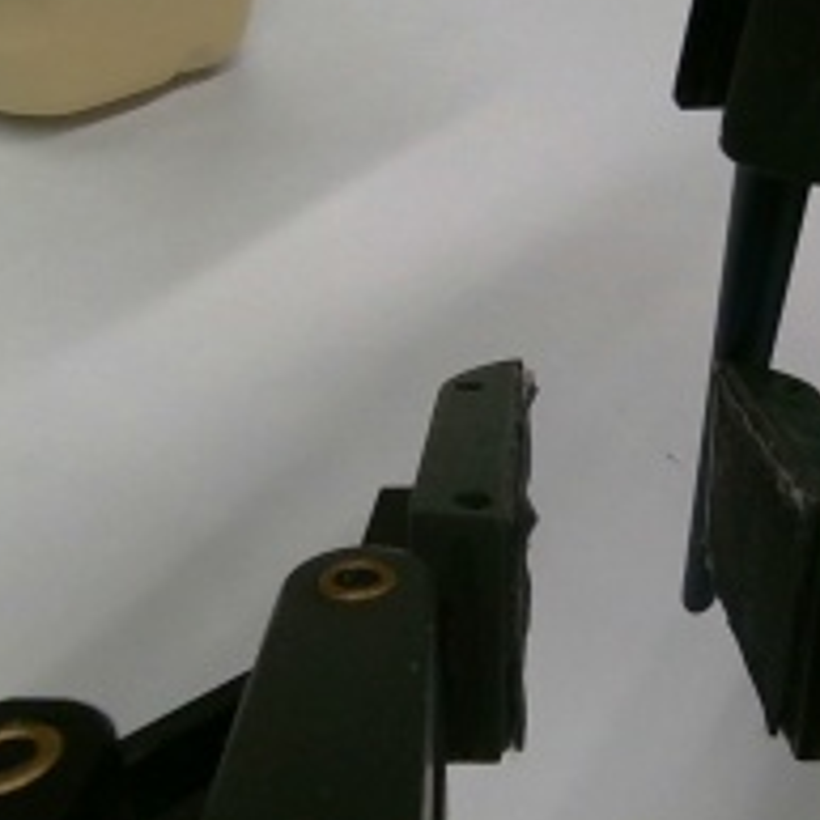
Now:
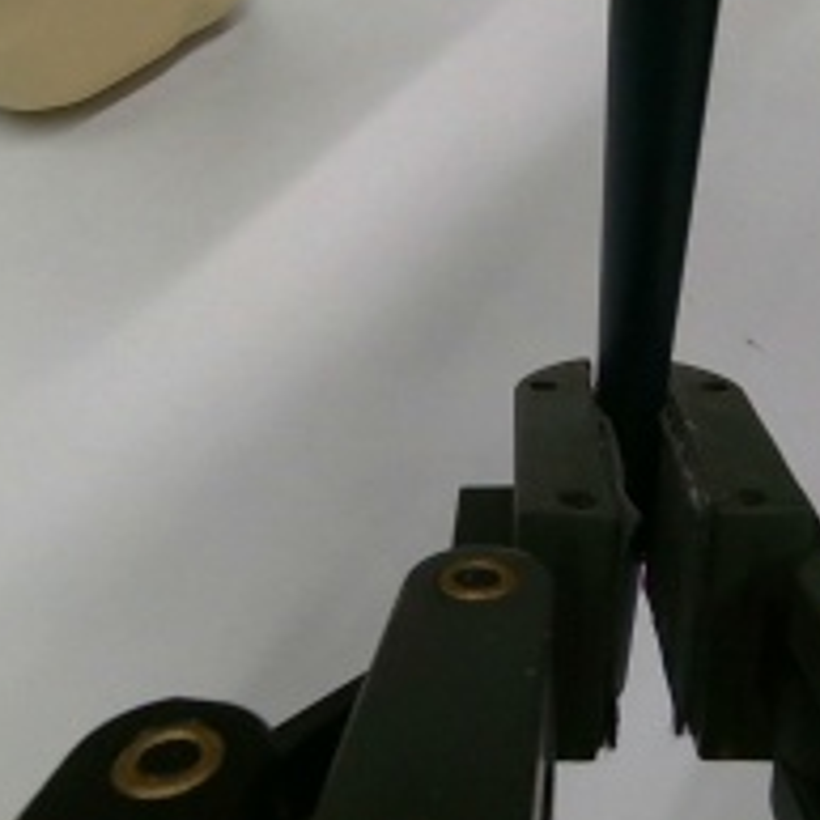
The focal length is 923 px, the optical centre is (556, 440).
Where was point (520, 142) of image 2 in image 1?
[487, 235]
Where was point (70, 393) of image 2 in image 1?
[20, 404]
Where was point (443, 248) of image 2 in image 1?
[408, 322]
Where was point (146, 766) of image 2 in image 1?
on the gripper
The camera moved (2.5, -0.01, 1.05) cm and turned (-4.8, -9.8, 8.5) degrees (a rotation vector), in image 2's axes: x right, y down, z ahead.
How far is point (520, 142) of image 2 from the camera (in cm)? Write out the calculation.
Match in image 1: (487, 235)
Lens distortion: small
Without the rotation = (487, 235) rotated by (4.8, 9.8, -8.5) degrees = (609, 153)
Shift in x = 609 - 520 = 89 px
Pixels from centre = 609 - 556 = 53 px
Depth = (focal length * move right - pixels from centre * move ahead) / shift = (923 * 2.5 - 53 * 1.05) / 89 = (2307.5 - 55.65) / 89 = 2251.85 / 89 = 25.3 cm
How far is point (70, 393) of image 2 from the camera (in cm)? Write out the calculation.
Match in image 1: (20, 404)
Lens distortion: small
Without the rotation = (20, 404) rotated by (4.8, 9.8, -8.5) degrees = (207, 395)
Shift in x = 207 - 70 = 137 px
Pixels from centre = 207 - 556 = -349 px
Depth = (focal length * move right - pixels from centre * move ahead) / shift = (923 * 2.5 - (-349) * 1.05) / 137 = (2307.5 - (-366.45)) / 137 = 2673.95 / 137 = 19.5 cm
